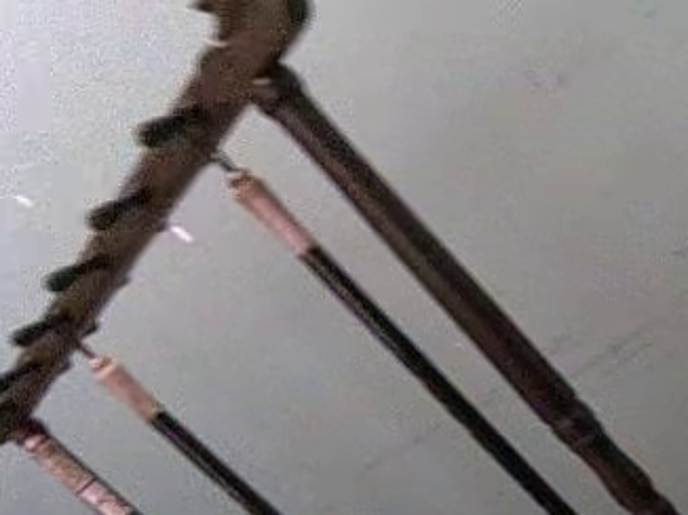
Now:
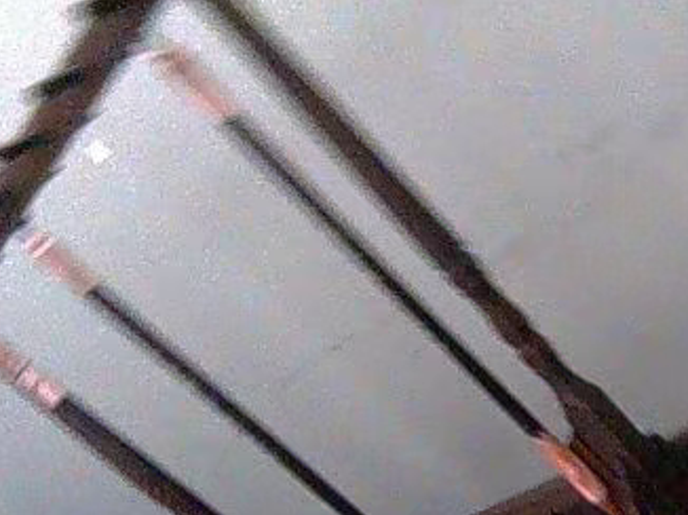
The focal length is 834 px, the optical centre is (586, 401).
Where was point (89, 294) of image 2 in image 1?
[156, 417]
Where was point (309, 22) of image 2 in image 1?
[402, 107]
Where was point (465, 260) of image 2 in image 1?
[578, 415]
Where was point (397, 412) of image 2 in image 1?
[482, 508]
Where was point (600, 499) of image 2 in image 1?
out of view
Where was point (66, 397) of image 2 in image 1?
out of view
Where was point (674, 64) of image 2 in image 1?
out of view
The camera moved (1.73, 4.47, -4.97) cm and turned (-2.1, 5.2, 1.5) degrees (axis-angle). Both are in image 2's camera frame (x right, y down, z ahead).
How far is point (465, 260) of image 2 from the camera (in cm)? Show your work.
In image 1: (578, 415)
Lens distortion: small
With the camera's turn undone = (578, 415) rotated by (2.1, -5.2, -1.5) degrees = (502, 386)
Disparity in y = 386 - 260 = 126 px
Pixels from centre = 386 - 401 = -15 px
Depth = (focal length * move down - pixels from centre * move ahead) / disparity = (834 * 4.47 - (-15) * (-4.97)) / 126 = (3727.98 - 74.55) / 126 = 3653.43 / 126 = 29.0 cm
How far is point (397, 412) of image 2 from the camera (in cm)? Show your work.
In image 1: (482, 508)
Lens distortion: small
With the camera's turn undone = (482, 508) rotated by (2.1, -5.2, -1.5) degrees = (407, 482)
Disparity in y = 482 - 412 = 70 px
Pixels from centre = 482 - 401 = 81 px
Depth = (focal length * move down - pixels from centre * move ahead) / disparity = (834 * 4.47 - 81 * (-4.97)) / 70 = (3727.98 - (-402.57)) / 70 = 4130.55 / 70 = 59.0 cm
